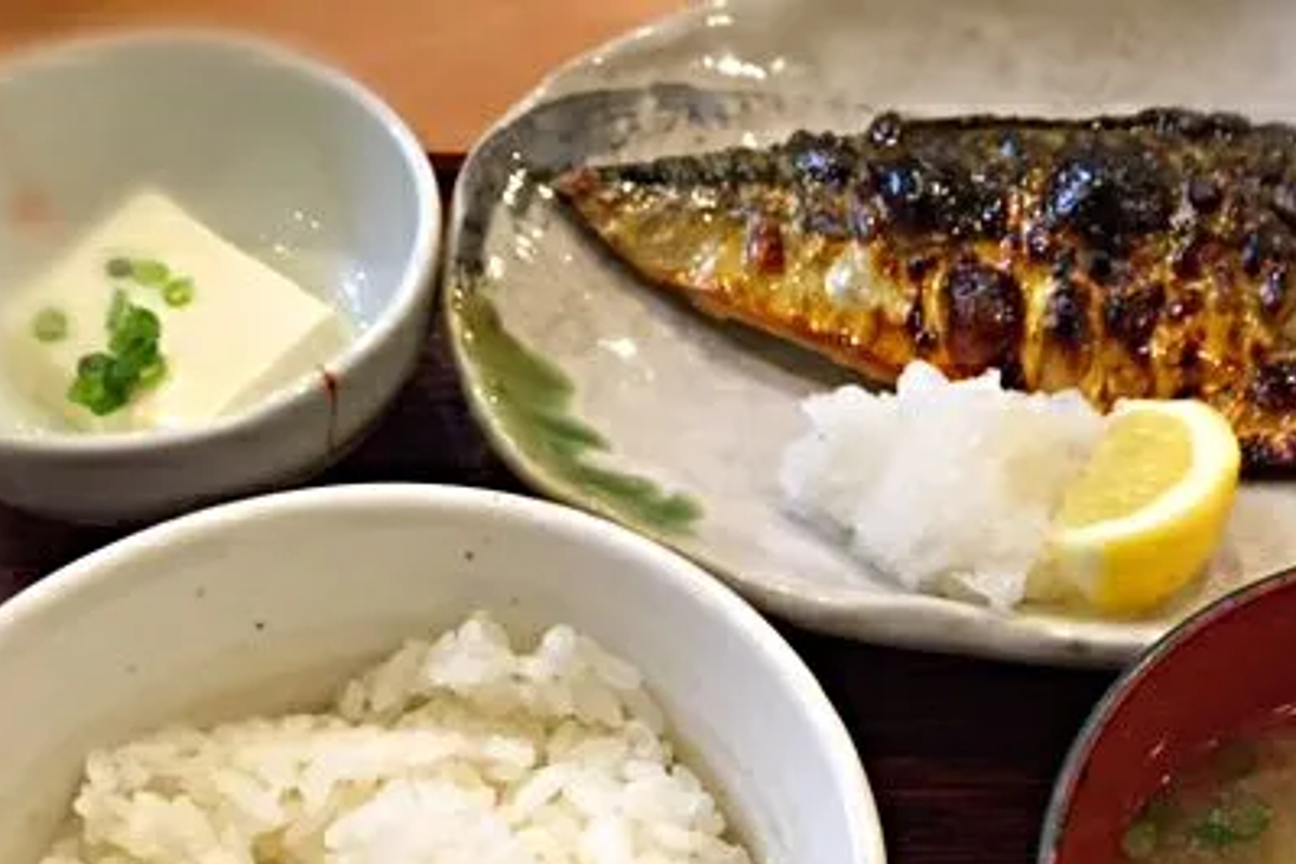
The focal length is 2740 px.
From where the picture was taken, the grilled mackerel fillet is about 46.7 cm away.
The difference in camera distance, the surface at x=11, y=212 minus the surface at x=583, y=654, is 10.2 cm.
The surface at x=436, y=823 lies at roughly 34.1 cm from the camera.
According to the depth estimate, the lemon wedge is 40.5 cm from the camera.
